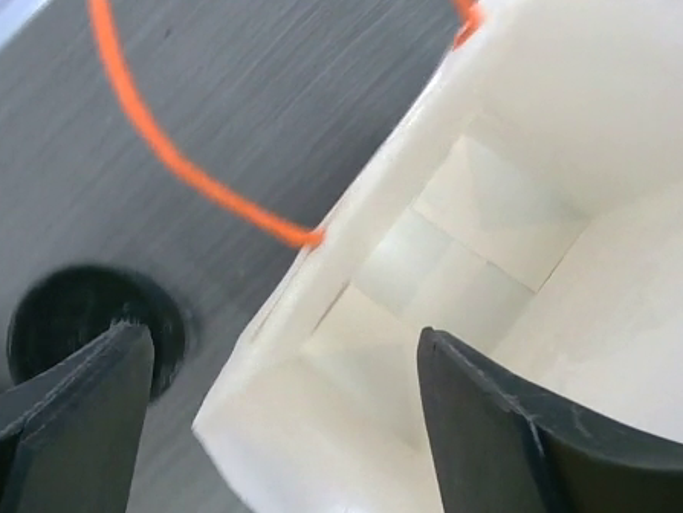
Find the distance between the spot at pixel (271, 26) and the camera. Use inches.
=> 18.0
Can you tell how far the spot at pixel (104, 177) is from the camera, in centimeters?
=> 44.9
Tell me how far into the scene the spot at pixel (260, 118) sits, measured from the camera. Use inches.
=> 17.7
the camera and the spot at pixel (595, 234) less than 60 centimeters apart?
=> yes
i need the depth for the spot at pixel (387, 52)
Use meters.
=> 0.453
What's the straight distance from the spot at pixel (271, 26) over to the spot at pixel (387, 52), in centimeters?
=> 9.1
